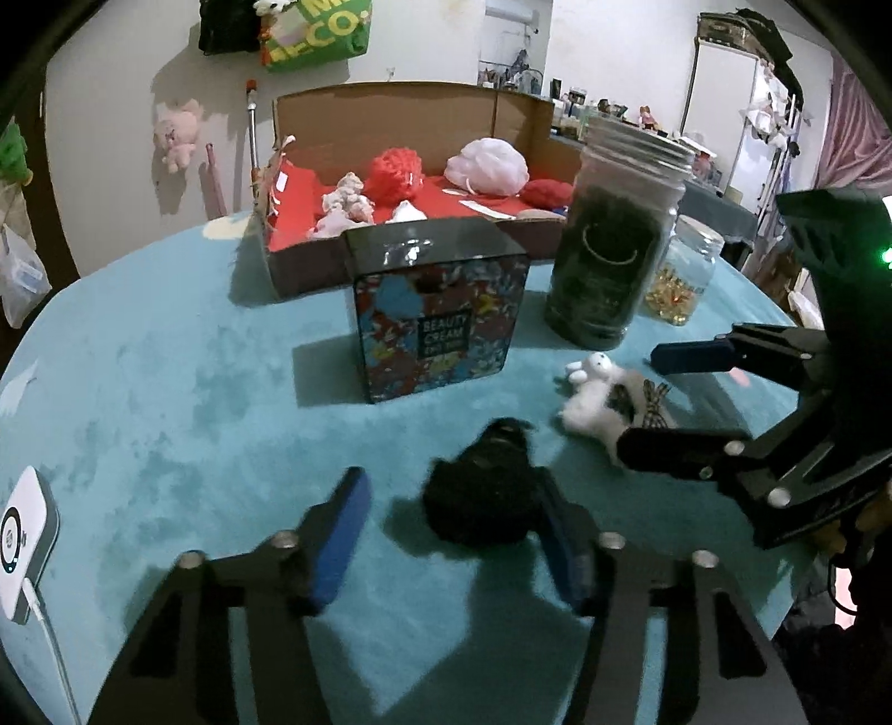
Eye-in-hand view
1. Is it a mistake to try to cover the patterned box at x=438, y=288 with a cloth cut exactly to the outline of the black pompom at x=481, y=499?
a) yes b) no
a)
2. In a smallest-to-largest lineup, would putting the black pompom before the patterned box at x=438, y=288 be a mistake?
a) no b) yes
a)
